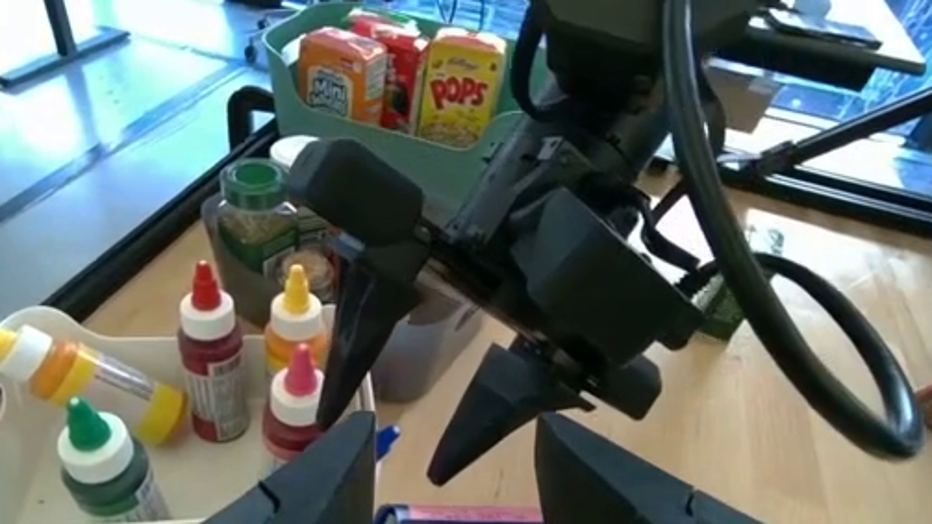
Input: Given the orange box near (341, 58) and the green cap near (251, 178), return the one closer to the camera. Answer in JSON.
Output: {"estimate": "green cap"}
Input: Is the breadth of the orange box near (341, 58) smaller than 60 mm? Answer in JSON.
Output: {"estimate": false}
